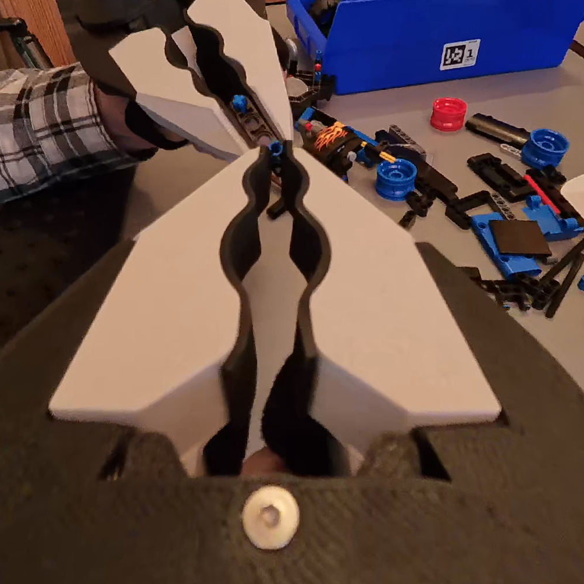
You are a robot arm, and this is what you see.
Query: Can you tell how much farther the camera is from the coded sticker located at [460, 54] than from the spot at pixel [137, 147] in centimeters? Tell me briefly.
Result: 14.0 cm, approximately.
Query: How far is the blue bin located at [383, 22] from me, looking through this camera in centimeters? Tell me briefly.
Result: Depth: 41.1 cm.
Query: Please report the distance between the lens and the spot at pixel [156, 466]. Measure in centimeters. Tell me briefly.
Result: Roughly 6.2 cm.
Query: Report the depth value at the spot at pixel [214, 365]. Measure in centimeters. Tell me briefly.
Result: About 7.3 cm.
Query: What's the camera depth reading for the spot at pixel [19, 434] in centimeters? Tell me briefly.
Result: That's 6.5 cm.
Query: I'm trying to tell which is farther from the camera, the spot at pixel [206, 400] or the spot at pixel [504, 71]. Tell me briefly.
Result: It's the spot at pixel [504, 71].
